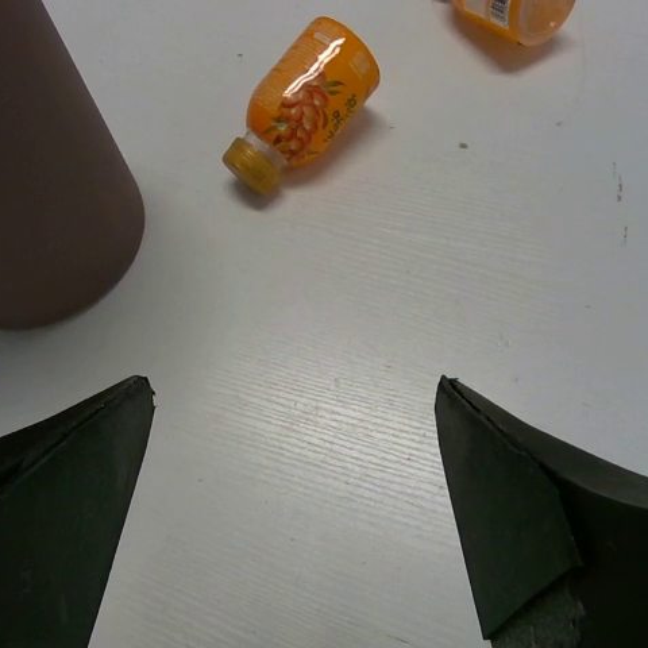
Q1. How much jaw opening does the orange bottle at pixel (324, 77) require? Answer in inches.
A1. Around 2.4 in, I'd say.

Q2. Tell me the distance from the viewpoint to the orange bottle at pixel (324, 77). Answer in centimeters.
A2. 34.4 cm or so.

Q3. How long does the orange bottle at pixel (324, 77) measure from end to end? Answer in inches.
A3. Roughly 4.7 in at its longest.

